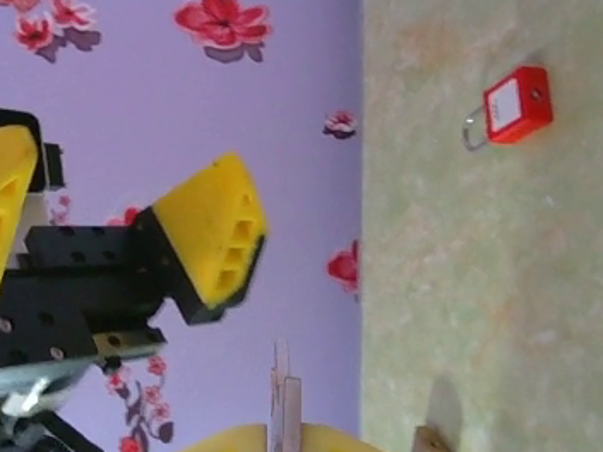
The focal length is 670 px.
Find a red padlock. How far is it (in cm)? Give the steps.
Location: (514, 110)
Opposite edges: (492, 86), (522, 138)
Size in pixels = √((522 − 492)² + (138 − 86)²) = 60 px
Physical size ≈ 4.2 cm
Distance from the camera = focal length × physical size / size in pixels = 670 × 4.2 / 60 = 46.9 cm
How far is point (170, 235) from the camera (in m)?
0.289
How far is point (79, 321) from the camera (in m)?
0.264
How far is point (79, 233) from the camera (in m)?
0.295
